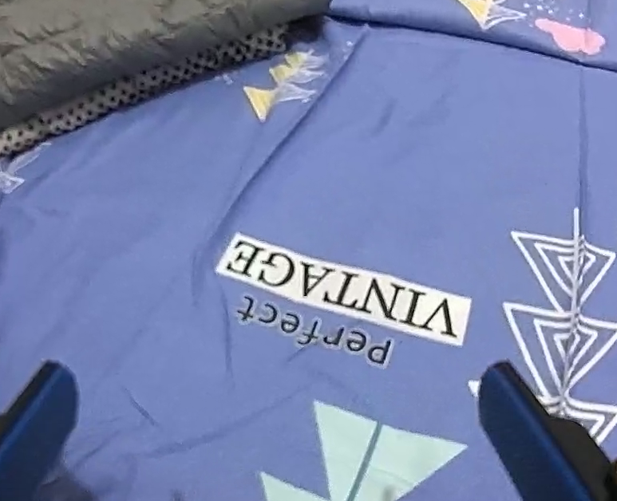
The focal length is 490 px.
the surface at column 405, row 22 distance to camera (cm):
54.5
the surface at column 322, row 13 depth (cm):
54.9
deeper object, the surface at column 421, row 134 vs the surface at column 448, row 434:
surface at column 421, row 134
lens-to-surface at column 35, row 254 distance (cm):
39.8
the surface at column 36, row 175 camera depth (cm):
48.1
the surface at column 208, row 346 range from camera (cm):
30.8
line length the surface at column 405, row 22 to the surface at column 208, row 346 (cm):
45.3
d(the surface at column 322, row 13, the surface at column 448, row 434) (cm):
49.5
